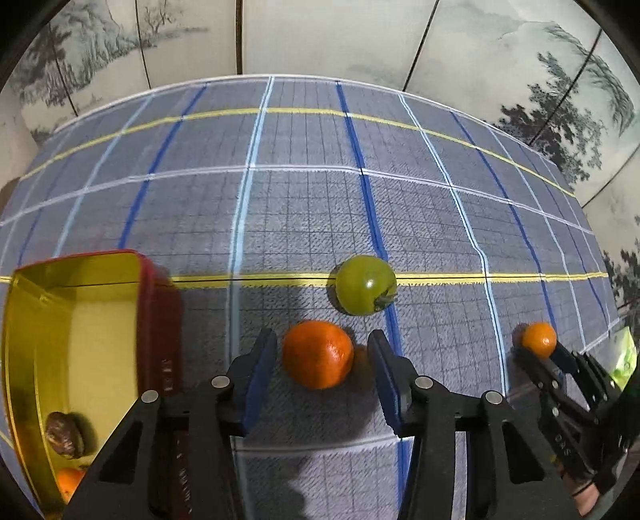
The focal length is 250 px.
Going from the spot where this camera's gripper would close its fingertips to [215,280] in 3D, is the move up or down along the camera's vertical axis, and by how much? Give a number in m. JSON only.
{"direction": "up", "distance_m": 0.028}

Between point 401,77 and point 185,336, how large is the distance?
80.4 centimetres

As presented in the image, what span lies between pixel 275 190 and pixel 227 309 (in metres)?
0.102

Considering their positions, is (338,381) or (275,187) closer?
(338,381)

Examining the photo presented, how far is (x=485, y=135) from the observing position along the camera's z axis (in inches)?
12.56

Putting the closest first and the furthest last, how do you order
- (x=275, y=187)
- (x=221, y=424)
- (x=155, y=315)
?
1. (x=221, y=424)
2. (x=155, y=315)
3. (x=275, y=187)

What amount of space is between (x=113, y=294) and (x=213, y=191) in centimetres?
11.7

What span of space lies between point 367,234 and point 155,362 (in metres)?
0.164

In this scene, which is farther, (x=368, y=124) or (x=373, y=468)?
(x=368, y=124)

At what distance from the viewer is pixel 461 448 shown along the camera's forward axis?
0.401ft

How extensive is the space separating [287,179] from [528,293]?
0.265 m

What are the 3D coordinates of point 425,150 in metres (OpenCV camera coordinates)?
(0.125, -0.144, 0.250)

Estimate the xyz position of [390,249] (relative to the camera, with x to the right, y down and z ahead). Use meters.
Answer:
(0.053, -0.016, 0.180)

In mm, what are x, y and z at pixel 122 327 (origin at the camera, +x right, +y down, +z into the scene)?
(-139, 40, 128)

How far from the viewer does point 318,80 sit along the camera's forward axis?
301 millimetres

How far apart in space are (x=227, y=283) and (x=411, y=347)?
0.130 m

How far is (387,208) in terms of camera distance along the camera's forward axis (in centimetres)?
19.9

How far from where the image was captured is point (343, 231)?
0.596ft

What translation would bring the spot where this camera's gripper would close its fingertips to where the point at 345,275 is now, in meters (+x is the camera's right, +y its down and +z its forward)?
(0.014, -0.032, 0.009)

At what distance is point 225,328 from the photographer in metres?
0.142

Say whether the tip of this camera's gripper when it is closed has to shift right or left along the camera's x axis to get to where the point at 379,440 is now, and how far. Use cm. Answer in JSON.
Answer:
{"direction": "right", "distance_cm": 3.7}

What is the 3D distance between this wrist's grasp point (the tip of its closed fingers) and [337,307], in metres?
0.031

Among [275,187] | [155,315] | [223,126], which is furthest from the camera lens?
[223,126]

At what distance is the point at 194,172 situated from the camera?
19.0 cm

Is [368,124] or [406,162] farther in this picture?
[368,124]

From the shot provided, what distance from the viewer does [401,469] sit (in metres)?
0.115

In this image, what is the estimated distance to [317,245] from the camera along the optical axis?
0.174 metres
